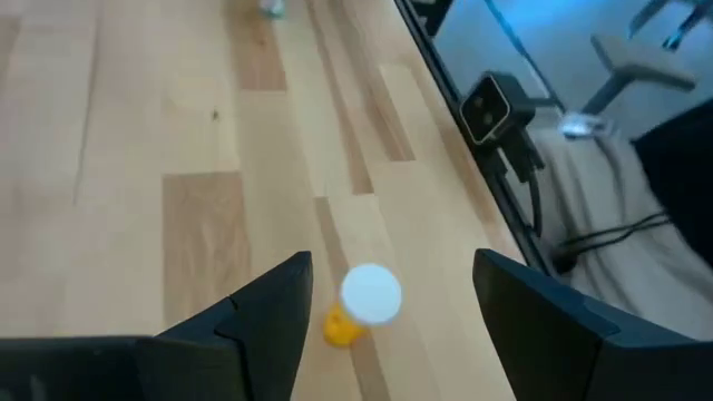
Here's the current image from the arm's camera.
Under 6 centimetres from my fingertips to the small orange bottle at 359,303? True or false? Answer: true
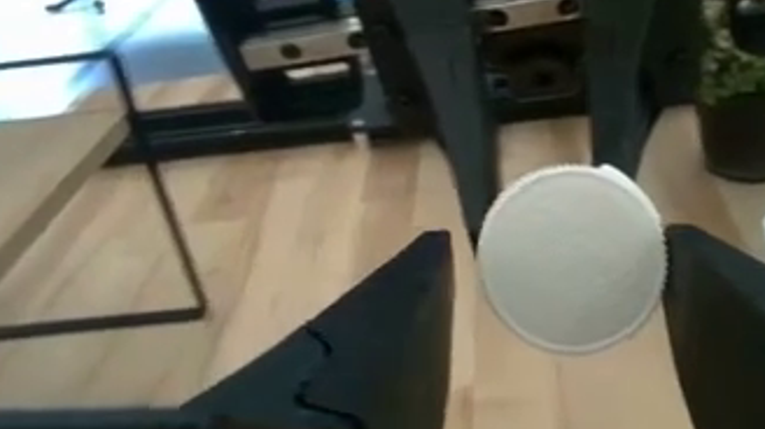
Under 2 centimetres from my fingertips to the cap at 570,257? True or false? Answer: true
